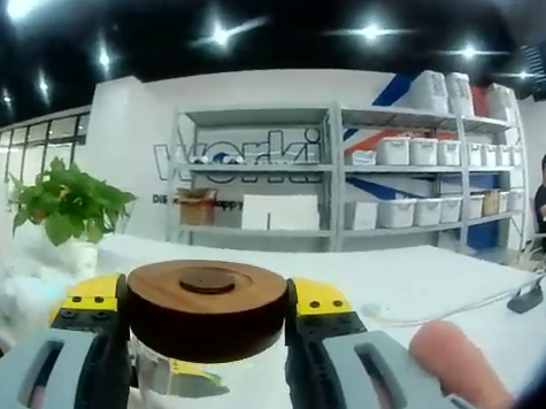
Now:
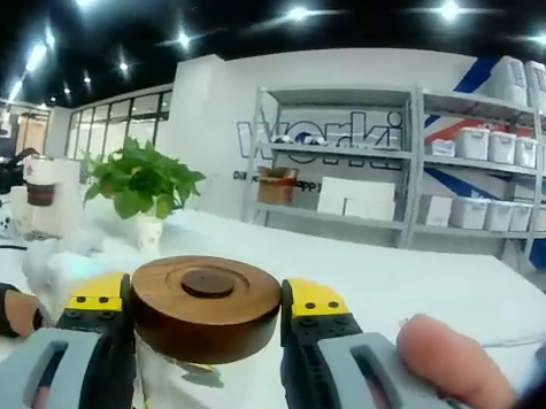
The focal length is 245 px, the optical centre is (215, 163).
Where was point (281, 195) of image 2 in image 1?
[203, 216]
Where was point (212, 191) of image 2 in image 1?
[133, 215]
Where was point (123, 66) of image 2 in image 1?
[43, 86]
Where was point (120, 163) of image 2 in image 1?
[47, 185]
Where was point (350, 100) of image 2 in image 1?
[266, 120]
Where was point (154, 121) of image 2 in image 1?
[71, 145]
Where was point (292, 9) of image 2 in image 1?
[213, 32]
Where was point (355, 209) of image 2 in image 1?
[280, 222]
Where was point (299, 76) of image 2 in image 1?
[216, 98]
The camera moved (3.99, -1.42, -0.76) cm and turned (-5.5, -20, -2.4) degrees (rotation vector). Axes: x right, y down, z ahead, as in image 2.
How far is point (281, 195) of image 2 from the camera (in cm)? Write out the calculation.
In image 1: (203, 216)
Lens distortion: small
With the camera's turn undone = (203, 216) rotated by (5.5, 20, 2.4) degrees = (289, 195)
Parallax in x = 289 − 281 = 8 px, too small to triangulate
Estimated depth ≈ 213.4 cm
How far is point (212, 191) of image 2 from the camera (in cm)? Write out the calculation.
In image 1: (133, 215)
Lens distortion: small
With the camera's turn undone = (133, 215) rotated by (5.5, 20, 2.4) degrees = (220, 187)
Parallax in x = 220 − 212 = 8 px, too small to triangulate
Estimated depth ≈ 312.1 cm
